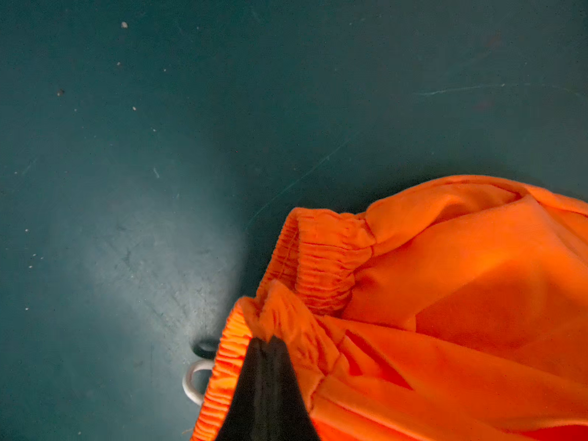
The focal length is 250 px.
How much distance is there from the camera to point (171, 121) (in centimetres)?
13.8

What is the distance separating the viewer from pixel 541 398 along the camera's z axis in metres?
0.14

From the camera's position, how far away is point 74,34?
12.3 centimetres

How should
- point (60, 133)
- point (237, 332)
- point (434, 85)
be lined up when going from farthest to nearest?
point (434, 85), point (60, 133), point (237, 332)

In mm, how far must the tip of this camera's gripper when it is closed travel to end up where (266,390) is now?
26

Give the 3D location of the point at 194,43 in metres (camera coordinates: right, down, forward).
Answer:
(-0.057, -0.095, 0.135)

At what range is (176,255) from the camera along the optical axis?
150mm

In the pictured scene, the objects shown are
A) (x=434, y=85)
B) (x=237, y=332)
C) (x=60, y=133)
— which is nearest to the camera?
(x=237, y=332)

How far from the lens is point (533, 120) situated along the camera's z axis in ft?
0.59

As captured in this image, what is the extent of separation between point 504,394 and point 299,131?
0.17m

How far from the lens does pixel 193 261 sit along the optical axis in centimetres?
15.3

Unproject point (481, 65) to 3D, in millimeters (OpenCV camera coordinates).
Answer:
(117, -92, 167)

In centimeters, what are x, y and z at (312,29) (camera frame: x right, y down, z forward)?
(1.0, -10.6, 14.6)

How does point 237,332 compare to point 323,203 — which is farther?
point 323,203

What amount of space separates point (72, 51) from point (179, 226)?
10.8 centimetres

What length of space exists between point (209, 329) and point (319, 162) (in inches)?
4.95

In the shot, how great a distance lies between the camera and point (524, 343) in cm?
15.6

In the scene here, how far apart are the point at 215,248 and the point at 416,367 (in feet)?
0.42

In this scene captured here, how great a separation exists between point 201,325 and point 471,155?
0.21 metres

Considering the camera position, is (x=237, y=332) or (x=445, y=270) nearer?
(x=237, y=332)

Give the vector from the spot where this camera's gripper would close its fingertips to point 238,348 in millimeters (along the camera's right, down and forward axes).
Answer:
(-14, 2, 8)

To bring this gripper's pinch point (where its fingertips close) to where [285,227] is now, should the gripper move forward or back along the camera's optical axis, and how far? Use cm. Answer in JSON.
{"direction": "forward", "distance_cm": 5.3}

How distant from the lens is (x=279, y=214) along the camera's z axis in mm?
158

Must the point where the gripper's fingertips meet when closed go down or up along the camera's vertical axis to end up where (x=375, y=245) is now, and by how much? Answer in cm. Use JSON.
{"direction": "up", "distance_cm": 3.5}

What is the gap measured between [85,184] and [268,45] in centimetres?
13.4

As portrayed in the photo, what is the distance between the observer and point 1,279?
5.26 inches

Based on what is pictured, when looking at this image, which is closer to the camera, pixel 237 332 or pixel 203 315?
pixel 237 332
